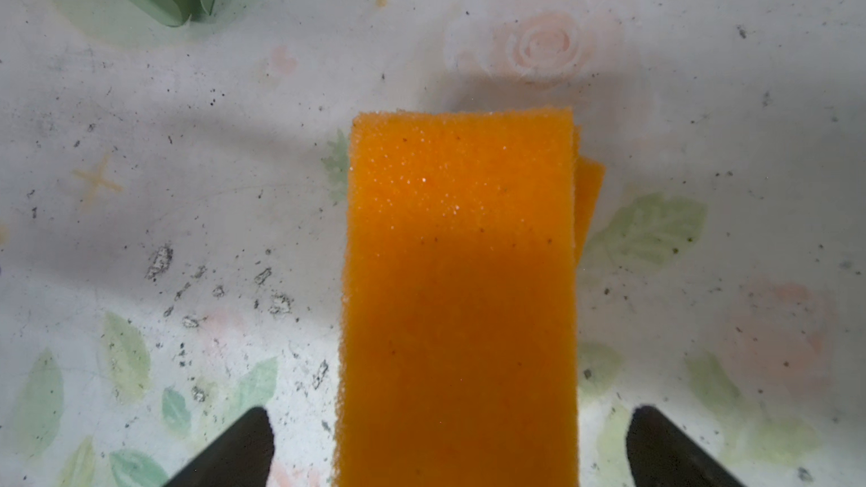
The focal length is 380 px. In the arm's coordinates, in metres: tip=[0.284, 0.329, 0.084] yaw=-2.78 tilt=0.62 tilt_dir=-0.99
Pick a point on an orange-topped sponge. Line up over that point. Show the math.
Orange-topped sponge: at (458, 339)
Where the gripper would land: (452, 412)
Error right in the picture ≈ 0.001 m
Error up in the picture ≈ 0.018 m
Picture right, in the arm's axes = (cos(yaw), sin(yaw)) = (cos(-2.78), sin(-2.78)) = (-0.935, -0.354)
Picture up, in the arm's axes = (-sin(yaw), cos(yaw)) = (0.354, -0.935)
Move = error right × picture right + error up × picture up = 0.001 × (-0.935, -0.354) + 0.018 × (0.354, -0.935) = (0.005, -0.017) m
New position = tip + move = (0.284, 0.329) + (0.005, -0.017) = (0.289, 0.312) m
Distance to move = √(0.005² + (-0.017)²) = 0.018 m
Already lined up (within 0.02 m)? 0.018 < 0.02, so yes
